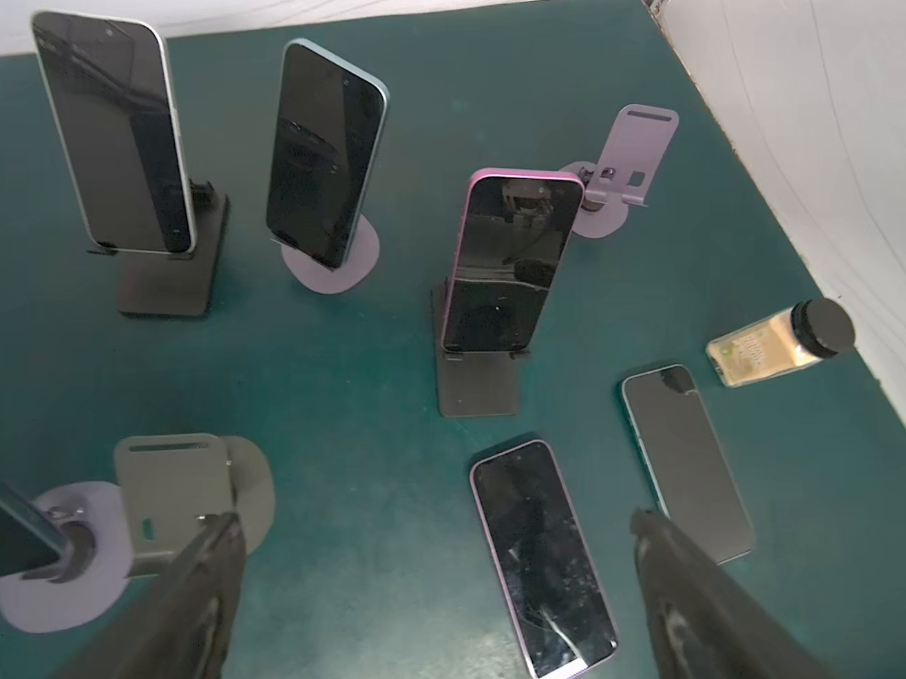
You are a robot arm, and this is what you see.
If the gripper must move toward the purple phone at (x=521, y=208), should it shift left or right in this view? right
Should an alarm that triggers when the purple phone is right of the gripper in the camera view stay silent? no
